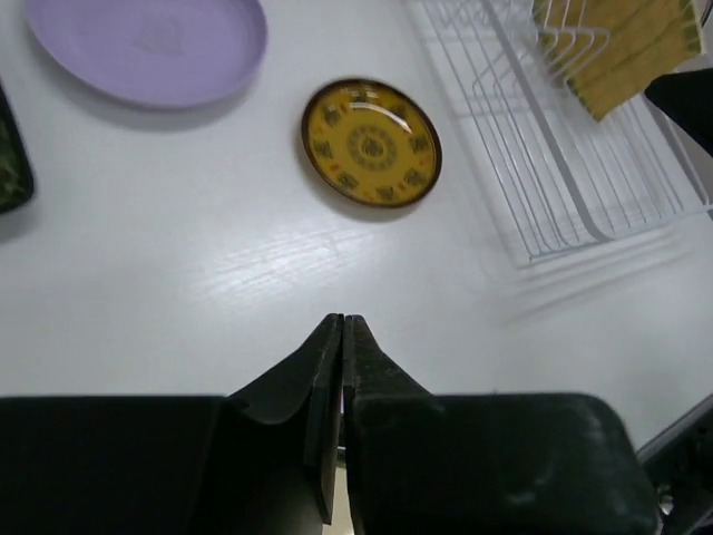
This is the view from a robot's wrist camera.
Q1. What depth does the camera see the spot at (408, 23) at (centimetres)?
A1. 52.4 centimetres

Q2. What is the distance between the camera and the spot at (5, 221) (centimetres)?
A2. 31.8 centimetres

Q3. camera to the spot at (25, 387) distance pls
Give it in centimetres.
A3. 29.2 centimetres

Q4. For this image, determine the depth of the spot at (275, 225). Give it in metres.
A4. 0.388 metres

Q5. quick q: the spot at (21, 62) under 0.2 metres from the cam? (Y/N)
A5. N

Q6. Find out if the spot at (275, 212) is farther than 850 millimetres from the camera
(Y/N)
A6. N

